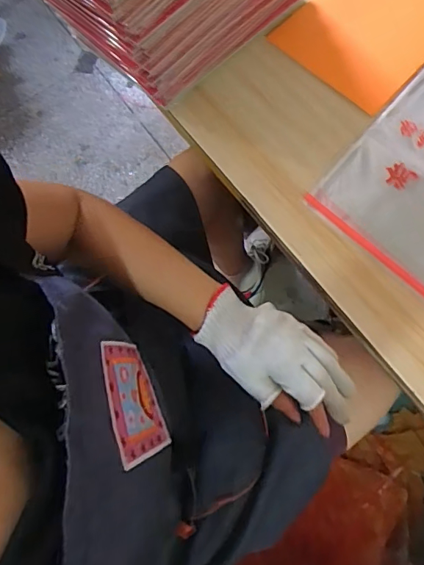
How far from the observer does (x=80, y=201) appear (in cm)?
45.2

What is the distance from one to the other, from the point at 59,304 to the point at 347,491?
1.083m

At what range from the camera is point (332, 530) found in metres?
1.177

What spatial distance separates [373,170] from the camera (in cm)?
55.7

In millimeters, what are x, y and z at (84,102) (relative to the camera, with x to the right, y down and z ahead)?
(-477, -667, 1560)

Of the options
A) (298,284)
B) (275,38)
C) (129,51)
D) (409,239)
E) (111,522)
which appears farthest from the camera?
(298,284)

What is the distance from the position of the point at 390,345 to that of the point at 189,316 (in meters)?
0.239

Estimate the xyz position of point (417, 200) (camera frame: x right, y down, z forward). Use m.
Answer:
(0.272, -0.107, 0.545)

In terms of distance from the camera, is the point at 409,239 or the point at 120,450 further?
the point at 409,239

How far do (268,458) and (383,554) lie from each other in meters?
0.739

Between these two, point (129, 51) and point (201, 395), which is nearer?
point (129, 51)

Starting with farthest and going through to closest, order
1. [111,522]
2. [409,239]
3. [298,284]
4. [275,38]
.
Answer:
[298,284] > [275,38] > [409,239] > [111,522]

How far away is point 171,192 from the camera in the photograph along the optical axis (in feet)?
2.291

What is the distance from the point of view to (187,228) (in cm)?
69.9

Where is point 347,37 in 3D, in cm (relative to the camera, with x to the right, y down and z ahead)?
(21.5, -38.6, 60.3)

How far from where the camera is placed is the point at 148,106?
4.934 feet

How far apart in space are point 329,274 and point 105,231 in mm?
273

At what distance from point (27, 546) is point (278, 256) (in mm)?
922

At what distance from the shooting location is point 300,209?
1.850ft

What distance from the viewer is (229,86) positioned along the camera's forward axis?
0.598 m

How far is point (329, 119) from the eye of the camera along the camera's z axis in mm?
589

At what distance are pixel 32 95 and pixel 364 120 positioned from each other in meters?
1.427

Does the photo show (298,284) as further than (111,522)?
Yes
